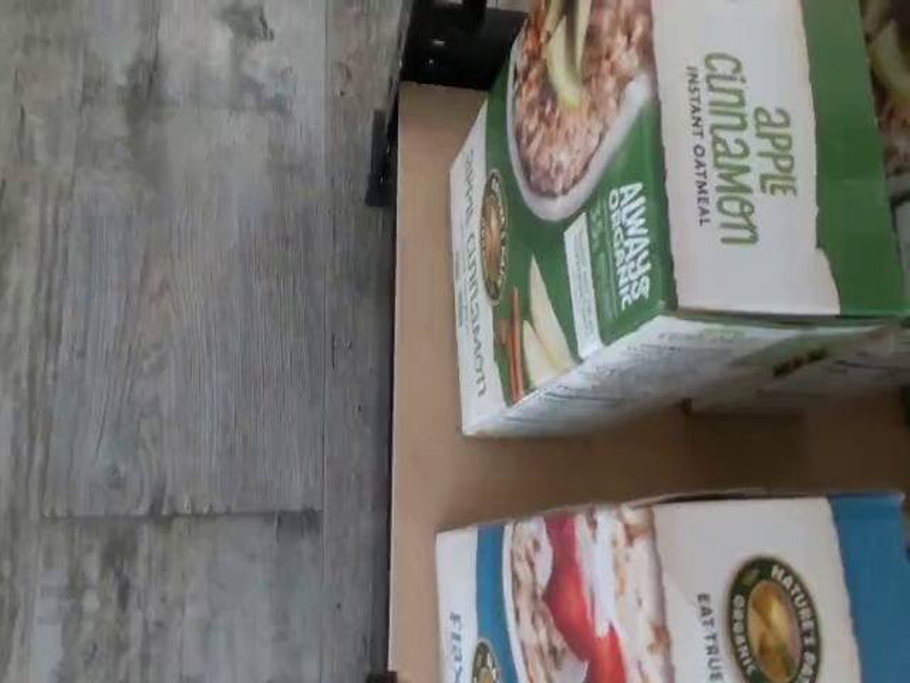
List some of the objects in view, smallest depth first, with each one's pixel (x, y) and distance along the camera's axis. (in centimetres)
1. blue white oatmeal box: [806, 589], 18.0 cm
2. green oatmeal box: [654, 202], 19.6 cm

